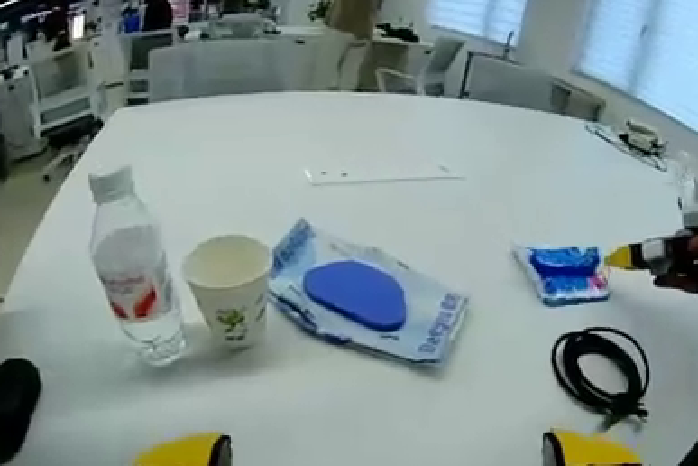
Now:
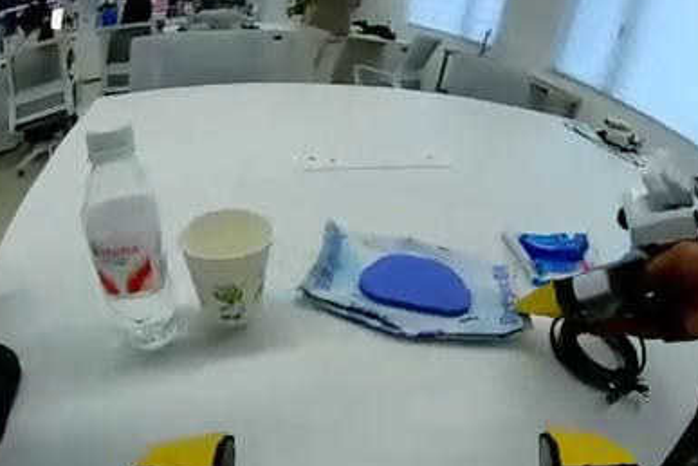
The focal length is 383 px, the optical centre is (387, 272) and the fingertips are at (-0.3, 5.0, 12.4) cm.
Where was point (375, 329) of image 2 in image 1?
[378, 351]
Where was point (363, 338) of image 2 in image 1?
[365, 360]
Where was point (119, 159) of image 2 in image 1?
[121, 198]
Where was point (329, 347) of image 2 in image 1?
[332, 367]
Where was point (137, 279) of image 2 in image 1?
[144, 305]
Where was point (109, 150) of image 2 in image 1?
[110, 192]
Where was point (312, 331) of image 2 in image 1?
[316, 351]
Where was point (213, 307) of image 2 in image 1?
[218, 329]
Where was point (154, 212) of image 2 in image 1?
[157, 242]
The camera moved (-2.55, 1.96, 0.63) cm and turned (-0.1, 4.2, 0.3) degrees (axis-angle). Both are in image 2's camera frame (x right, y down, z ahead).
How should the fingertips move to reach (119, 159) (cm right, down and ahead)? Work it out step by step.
Same point in image 1: (121, 198)
Lens distortion: large, but it has little effect on this depth
Corrected for the turn = (121, 198) rotated by (0.1, -4.2, -0.3) degrees = (77, 195)
Parallax in x = 77 - 119 = -42 px
Pixels from centre = 77 - 387 = -310 px
Depth = (focal length · move right - pixels from centre · move ahead) / parallax = (383 · (-2.55) - (-310) · 0.63) / (-42) = (-976.65 - (-195.3)) / (-42) = -781.35 / (-42) = 18.6 cm
Right of the camera ≈ -16.6 cm
Down from the camera ≈ -7.0 cm
From the fingertips = (right, down, depth) - fingertips = (-16.6, -7.0, 18.6) - (-0.3, 5.0, 12.4) = (-16.3, -12.0, 6.2) cm
Between the fingers? no
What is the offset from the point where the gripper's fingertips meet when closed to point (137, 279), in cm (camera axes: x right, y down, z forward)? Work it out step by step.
Same point in image 1: (144, 305)
Lens distortion: too large to triangulate
Depth ≈ 21.3 cm
Right of the camera ≈ -16.5 cm
Down from the camera ≈ 0.4 cm
From the fingertips = (right, down, depth) - fingertips = (-16.5, 0.4, 21.3) - (-0.3, 5.0, 12.4) = (-16.2, -4.6, 8.9) cm
Between the fingers? no
